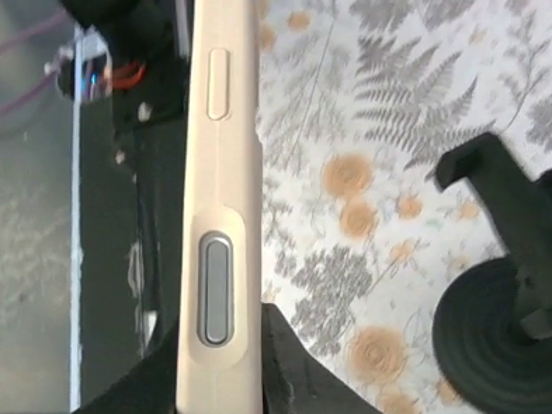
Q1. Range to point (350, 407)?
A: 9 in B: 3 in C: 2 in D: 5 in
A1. B

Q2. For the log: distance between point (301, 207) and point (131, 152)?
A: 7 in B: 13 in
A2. A

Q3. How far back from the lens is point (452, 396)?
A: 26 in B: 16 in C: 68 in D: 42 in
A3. B

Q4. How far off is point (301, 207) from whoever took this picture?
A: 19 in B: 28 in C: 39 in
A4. A

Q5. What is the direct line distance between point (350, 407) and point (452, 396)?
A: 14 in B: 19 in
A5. A

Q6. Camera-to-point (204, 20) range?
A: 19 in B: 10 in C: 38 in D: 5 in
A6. D

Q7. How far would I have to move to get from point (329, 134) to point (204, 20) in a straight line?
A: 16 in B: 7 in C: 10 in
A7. A

